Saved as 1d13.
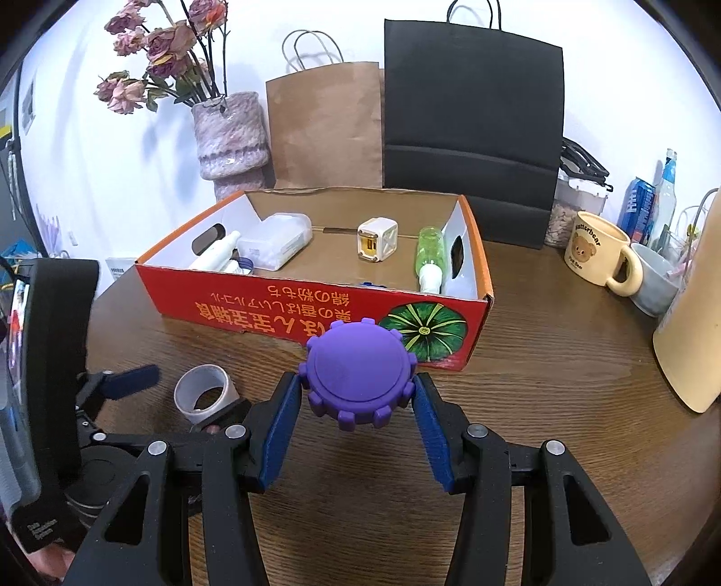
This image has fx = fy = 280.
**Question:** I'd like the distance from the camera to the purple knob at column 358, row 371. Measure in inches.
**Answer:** 4.5

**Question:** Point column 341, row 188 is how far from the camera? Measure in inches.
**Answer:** 13.8

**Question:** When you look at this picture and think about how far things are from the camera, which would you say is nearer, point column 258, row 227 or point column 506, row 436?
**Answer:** point column 506, row 436

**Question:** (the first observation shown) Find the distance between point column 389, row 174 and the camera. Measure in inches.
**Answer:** 13.8

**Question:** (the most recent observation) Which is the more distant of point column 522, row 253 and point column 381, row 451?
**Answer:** point column 522, row 253

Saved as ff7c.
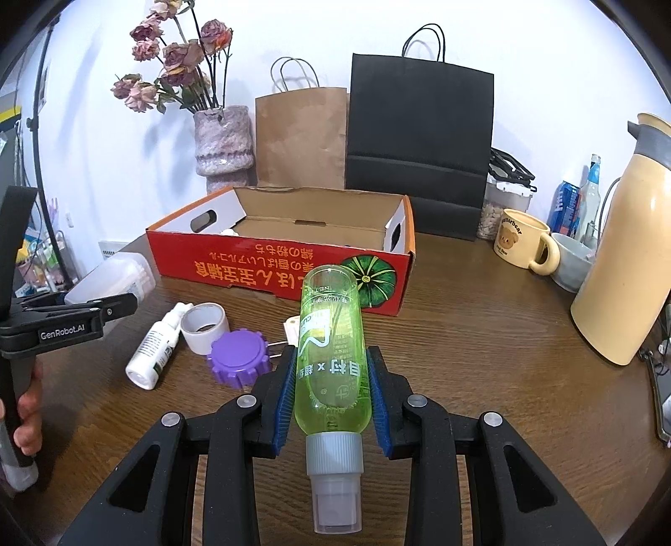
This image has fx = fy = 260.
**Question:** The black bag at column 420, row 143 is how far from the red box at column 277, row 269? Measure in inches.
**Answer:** 12.6

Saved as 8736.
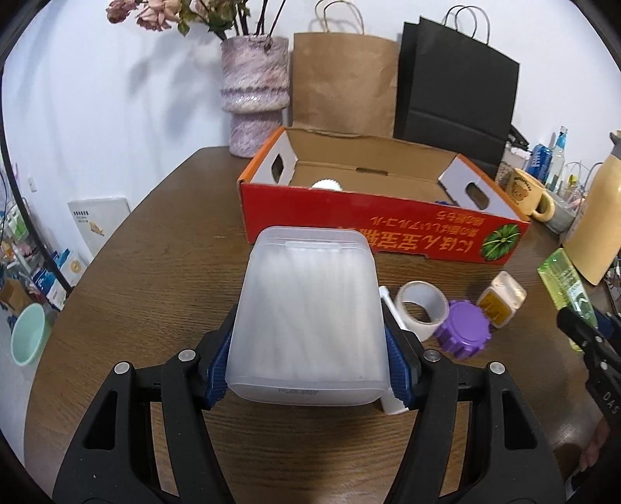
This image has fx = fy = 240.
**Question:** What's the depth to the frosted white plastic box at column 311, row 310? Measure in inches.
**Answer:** 3.6

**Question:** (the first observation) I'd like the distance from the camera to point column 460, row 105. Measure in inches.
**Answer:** 10.6

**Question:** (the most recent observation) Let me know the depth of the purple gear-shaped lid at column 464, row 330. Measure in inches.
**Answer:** 5.9

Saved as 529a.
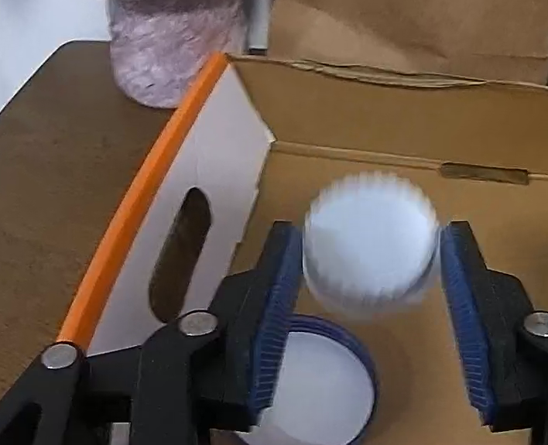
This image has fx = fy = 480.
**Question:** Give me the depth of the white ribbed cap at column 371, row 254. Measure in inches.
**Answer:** 4.5

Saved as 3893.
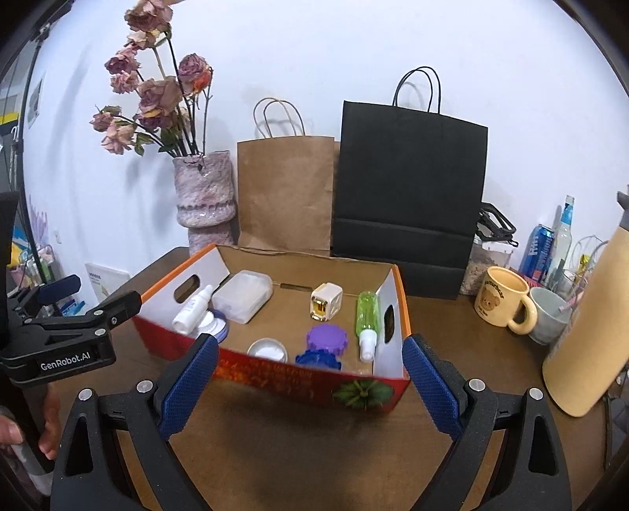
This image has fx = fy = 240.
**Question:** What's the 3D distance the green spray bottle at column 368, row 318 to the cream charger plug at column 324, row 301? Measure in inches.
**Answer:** 2.5

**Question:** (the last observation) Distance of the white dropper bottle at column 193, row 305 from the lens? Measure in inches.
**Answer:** 11.5

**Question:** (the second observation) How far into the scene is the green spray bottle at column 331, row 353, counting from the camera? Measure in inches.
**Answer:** 3.9

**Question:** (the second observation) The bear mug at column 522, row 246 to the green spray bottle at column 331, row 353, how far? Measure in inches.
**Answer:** 15.6

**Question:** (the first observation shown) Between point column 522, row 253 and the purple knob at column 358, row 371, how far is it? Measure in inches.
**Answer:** 13.5

